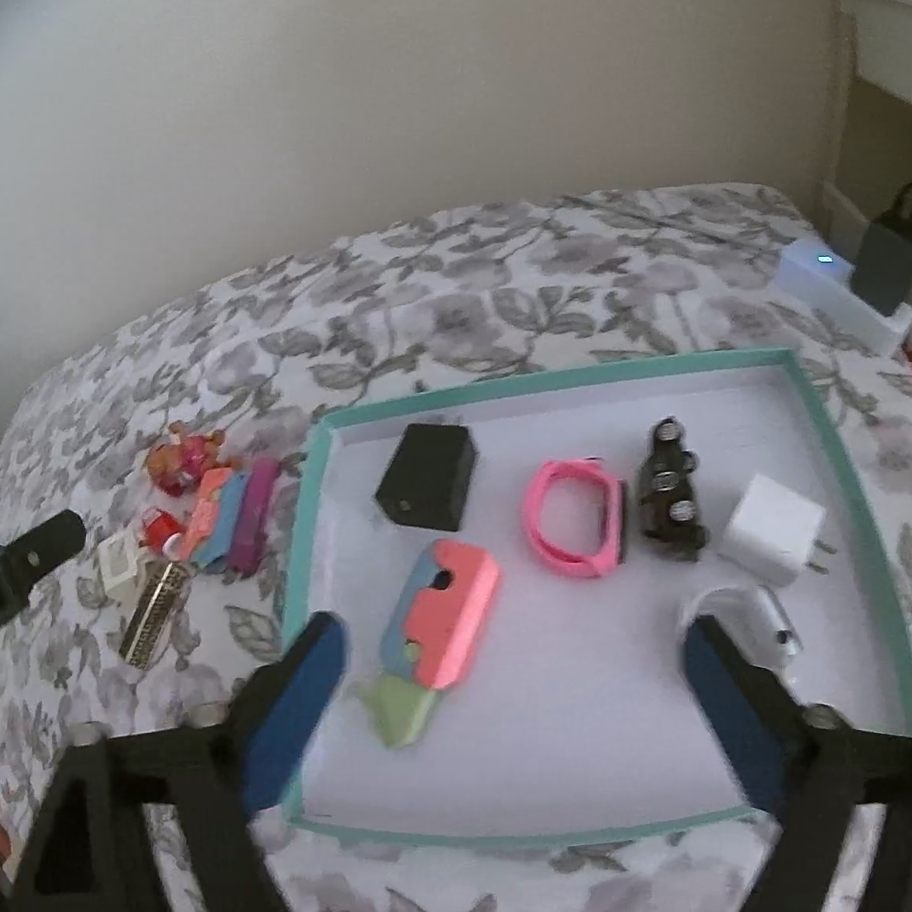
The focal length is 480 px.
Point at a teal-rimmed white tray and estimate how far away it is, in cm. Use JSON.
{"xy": [861, 513], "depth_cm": 19.4}
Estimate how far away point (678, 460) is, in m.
0.217
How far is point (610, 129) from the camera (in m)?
0.395
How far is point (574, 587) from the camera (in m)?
0.225
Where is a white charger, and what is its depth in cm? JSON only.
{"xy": [773, 532], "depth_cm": 19.3}
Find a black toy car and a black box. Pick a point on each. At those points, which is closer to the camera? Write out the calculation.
Black toy car: pixel (670, 493), depth ≈ 20.9 cm
Black box: pixel (428, 478), depth ≈ 24.0 cm
Depths: 20.9 < 24.0
Answer: black toy car
